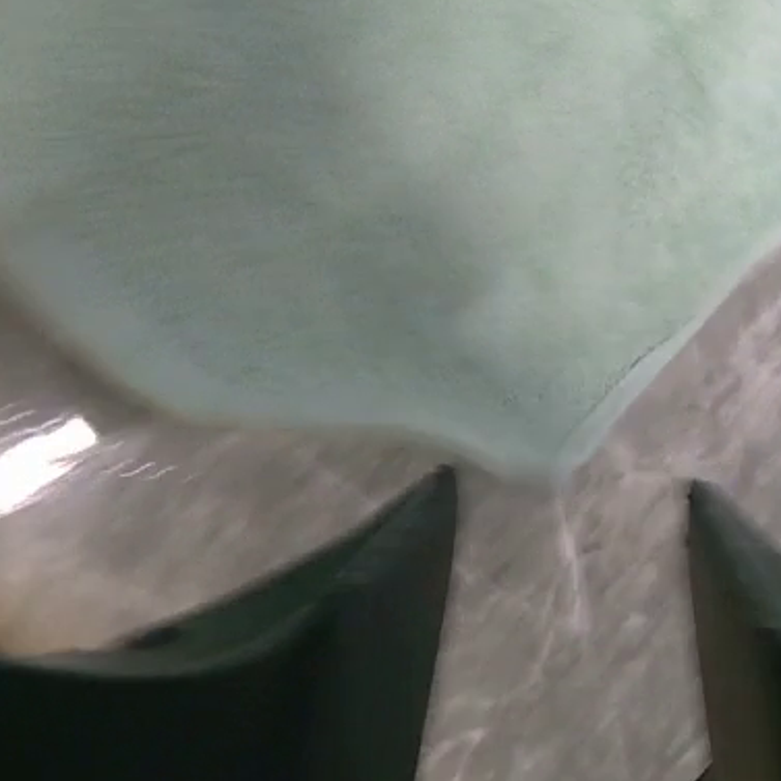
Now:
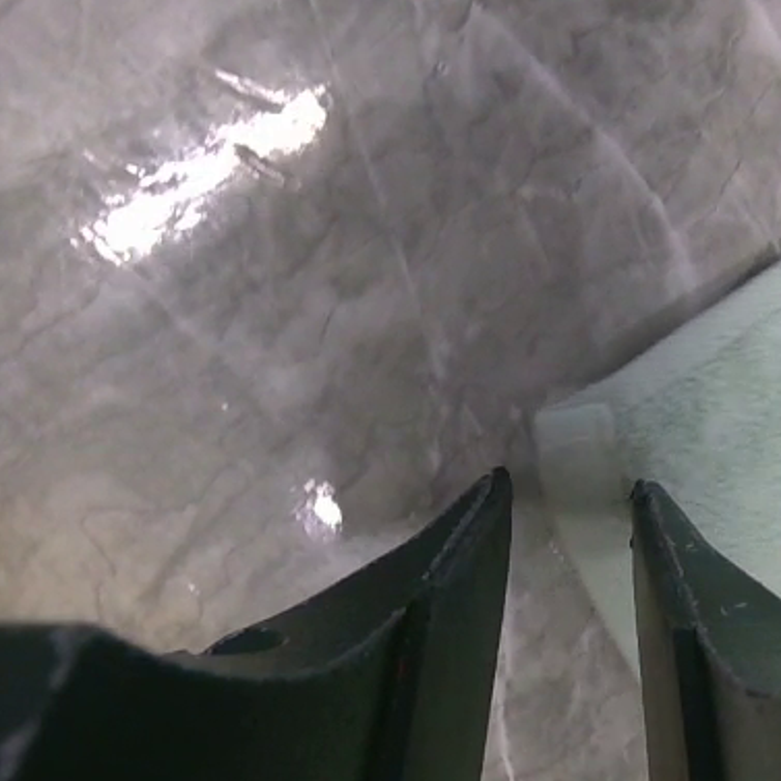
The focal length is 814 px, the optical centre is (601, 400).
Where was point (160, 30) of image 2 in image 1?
out of view
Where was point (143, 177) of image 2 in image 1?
out of view
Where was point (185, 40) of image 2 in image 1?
out of view
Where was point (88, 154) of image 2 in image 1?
out of view
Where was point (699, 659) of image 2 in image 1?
on the gripper
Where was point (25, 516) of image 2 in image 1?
out of view
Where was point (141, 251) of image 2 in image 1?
out of view
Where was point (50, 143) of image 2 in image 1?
out of view
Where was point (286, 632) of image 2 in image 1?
on the gripper
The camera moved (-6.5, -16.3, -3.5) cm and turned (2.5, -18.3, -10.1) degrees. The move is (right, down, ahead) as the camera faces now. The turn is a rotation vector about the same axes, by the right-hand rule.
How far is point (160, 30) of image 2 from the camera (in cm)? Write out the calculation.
In image 1: out of view, so can't triangulate
Estimated depth ≈ 11.4 cm
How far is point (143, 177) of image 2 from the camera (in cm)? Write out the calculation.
In image 1: out of view, so can't triangulate
Estimated depth ≈ 12.0 cm
